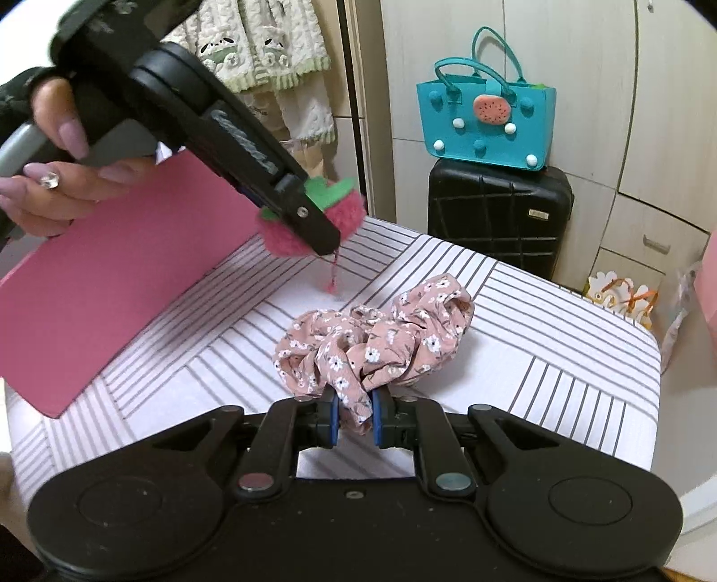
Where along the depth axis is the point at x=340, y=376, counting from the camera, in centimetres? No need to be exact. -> Roughly 13 centimetres.
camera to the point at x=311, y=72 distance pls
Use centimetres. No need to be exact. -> Its depth is about 94 centimetres.
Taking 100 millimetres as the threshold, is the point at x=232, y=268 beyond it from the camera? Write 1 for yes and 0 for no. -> 1
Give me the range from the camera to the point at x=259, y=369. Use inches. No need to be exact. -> Somewhere near 8 inches.
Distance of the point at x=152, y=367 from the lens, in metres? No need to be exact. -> The point at x=152, y=367 sits about 0.21 metres away.
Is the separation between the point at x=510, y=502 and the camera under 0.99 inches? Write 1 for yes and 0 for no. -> 0
